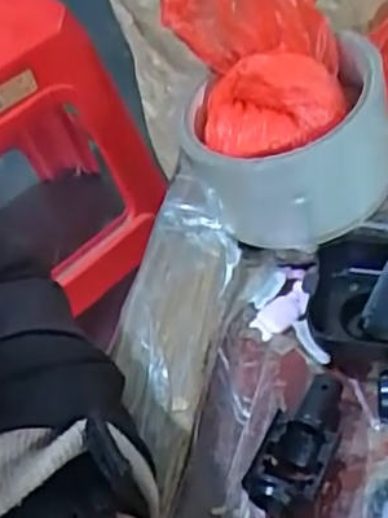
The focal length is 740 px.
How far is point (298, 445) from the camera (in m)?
0.26
